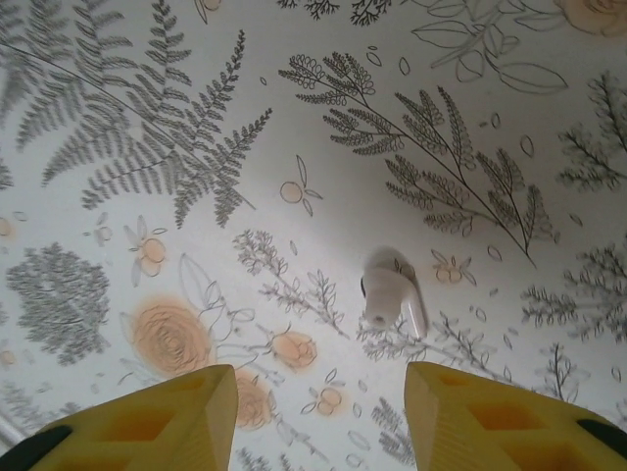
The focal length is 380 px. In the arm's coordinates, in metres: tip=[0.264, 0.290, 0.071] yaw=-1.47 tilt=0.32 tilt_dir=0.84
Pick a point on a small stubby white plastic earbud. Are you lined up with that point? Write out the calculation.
Small stubby white plastic earbud: at (393, 296)
Where the gripper would land: (351, 297)
Error right in the picture ≈ 0.016 m
Error up in the picture ≈ 0.004 m
Picture right, in the arm's axes = (cos(yaw), sin(yaw)) = (cos(-1.47), sin(-1.47)) = (0.101, -0.995)
Picture up, in the arm's axes = (-sin(yaw), cos(yaw)) = (0.995, 0.101)
Move = error right × picture right + error up × picture up = 0.016 × (0.101, -0.995) + 0.004 × (0.995, 0.101) = (0.006, -0.016) m
New position = tip + move = (0.264, 0.290) + (0.006, -0.016) = (0.270, 0.274) m
Length of the move = √(0.006² + (-0.016)²) = 0.017 m
Lined up (within 0.02 m)? 0.017 < 0.02, so yes
